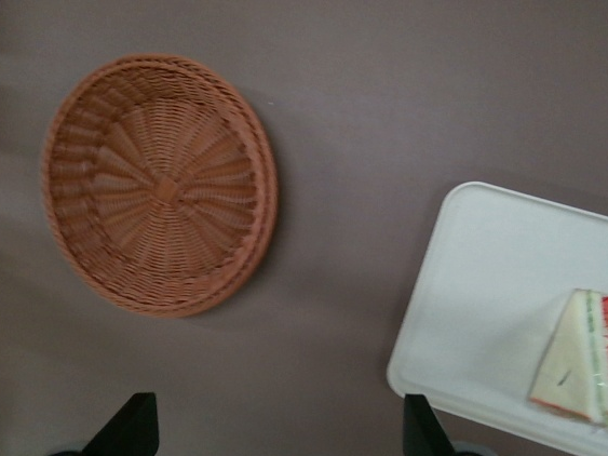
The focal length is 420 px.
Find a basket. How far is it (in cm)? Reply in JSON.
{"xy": [162, 191], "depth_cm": 51.4}
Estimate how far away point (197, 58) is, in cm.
49.3
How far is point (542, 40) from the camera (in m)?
0.43
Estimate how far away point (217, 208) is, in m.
0.50
